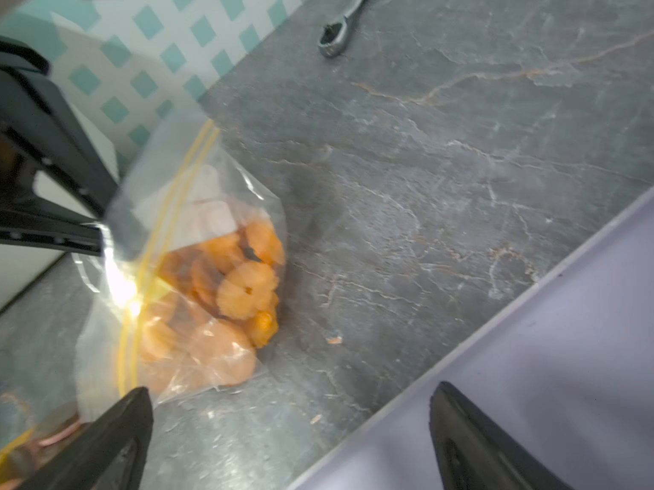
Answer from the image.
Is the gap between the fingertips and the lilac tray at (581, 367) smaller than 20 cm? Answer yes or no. yes
